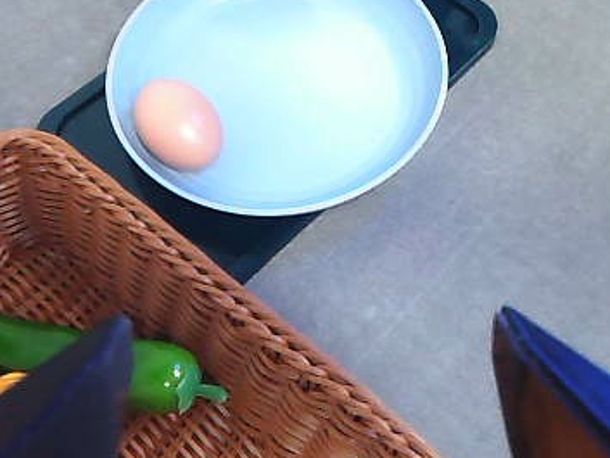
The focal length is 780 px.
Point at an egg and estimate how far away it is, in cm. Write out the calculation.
Position in the image: (177, 125)
Opposite edges: (142, 89), (213, 159)
Apparent size = sqrt((213 - 142)^2 + (159 - 89)^2) = 100 px
True size: about 5.5 cm
Distance from the camera = focal length * true size / apparent size = 780 * 5.5 / 100 = 42.9 cm
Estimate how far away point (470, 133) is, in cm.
47.6
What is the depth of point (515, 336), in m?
0.115
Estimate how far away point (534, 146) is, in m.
0.470
